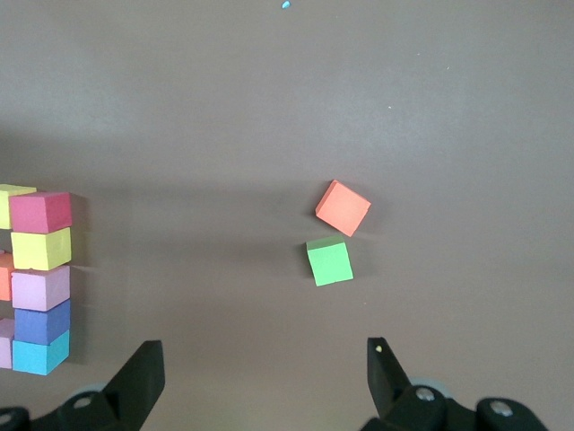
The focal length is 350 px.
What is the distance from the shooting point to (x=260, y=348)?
630 millimetres

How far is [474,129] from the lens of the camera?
536mm

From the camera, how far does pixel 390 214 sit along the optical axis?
56.9cm

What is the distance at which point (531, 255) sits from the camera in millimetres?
566

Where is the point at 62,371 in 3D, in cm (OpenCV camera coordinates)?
(-44.1, 30.0, 66.9)

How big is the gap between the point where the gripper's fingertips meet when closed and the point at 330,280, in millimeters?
383

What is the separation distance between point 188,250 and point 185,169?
14.0 cm

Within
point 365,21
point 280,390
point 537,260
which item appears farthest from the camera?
point 280,390

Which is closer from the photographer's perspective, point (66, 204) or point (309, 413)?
point (66, 204)

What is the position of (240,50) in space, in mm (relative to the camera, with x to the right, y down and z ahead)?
(-75, -258, 538)

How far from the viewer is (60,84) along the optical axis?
0.566 m

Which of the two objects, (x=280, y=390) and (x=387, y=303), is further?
(x=280, y=390)

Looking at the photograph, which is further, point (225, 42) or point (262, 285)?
point (262, 285)

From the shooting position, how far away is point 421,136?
0.543m

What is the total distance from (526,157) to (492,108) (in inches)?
3.76

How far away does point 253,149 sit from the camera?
0.565m

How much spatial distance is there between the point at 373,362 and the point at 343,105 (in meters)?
0.466

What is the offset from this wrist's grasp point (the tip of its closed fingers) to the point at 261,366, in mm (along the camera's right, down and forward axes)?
(-40, 216, 473)

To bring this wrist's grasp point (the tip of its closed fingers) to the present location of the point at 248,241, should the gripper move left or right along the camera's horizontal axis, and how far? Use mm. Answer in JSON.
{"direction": "left", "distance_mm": 58}

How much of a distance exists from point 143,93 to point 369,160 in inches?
15.00

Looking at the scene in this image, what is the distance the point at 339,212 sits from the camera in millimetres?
517

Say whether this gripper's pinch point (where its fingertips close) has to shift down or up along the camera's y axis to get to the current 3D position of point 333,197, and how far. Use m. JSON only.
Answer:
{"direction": "up", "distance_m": 0.088}

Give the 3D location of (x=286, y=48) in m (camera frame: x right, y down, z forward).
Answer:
(-0.004, -0.259, 0.533)

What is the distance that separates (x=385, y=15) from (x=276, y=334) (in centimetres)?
54.9

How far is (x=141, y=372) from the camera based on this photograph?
0.415ft

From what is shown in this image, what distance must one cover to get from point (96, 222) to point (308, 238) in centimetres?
37.4

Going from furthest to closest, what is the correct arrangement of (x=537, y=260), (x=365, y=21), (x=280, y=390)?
(x=280, y=390), (x=537, y=260), (x=365, y=21)
